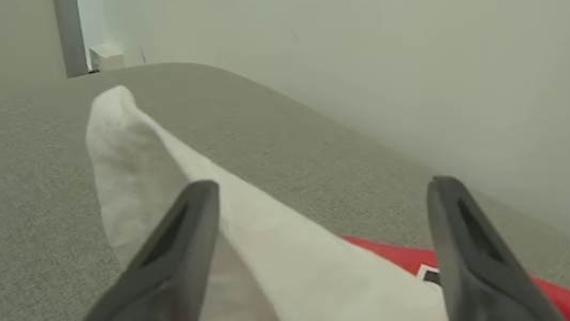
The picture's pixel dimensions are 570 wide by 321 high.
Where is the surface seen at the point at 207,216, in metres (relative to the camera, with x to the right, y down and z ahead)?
(-0.015, 0.011, 0.104)

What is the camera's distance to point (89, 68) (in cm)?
119.1

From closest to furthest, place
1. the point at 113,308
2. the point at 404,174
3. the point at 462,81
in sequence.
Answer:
1. the point at 113,308
2. the point at 404,174
3. the point at 462,81

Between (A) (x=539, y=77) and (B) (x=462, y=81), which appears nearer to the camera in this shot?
(A) (x=539, y=77)

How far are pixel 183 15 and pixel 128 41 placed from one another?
22.7 centimetres

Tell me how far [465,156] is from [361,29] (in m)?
0.20

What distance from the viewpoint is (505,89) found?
51.4 cm

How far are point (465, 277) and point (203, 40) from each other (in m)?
0.86

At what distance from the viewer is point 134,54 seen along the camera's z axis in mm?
1092

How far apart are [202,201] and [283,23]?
2.185ft

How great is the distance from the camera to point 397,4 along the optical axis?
591 mm

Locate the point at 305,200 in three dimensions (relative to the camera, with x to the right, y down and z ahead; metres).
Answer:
(0.013, 0.025, 0.332)

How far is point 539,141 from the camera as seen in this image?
19.57 inches

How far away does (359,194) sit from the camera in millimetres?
343

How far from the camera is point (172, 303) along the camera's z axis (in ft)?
0.28

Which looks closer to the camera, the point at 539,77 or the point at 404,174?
the point at 404,174

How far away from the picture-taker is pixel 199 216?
10.1 cm

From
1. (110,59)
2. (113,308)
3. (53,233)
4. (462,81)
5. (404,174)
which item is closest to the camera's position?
(113,308)

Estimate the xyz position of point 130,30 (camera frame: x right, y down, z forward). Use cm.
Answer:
(-30.1, -25.5, 108.0)

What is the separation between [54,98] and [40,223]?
20.7cm

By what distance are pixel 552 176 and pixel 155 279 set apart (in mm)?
499

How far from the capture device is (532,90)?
0.49 meters

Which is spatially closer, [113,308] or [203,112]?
[113,308]
